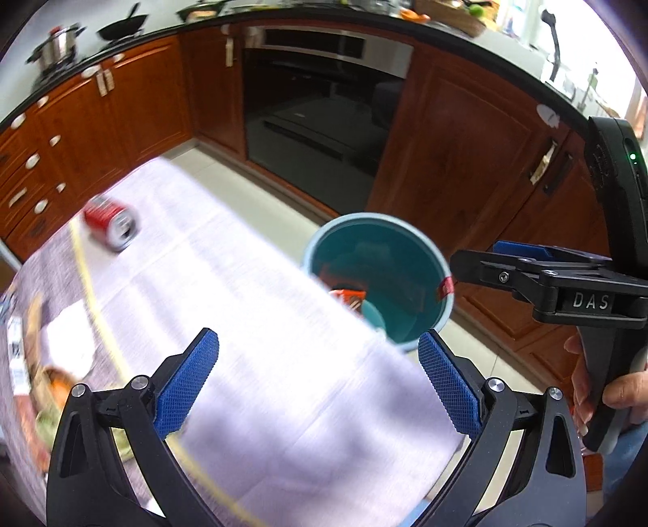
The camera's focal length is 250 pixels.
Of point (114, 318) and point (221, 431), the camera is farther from point (114, 318).
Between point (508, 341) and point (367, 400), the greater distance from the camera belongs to point (508, 341).
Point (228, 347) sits 21.7 cm from the camera.
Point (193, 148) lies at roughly 125.6 cm from the camera.
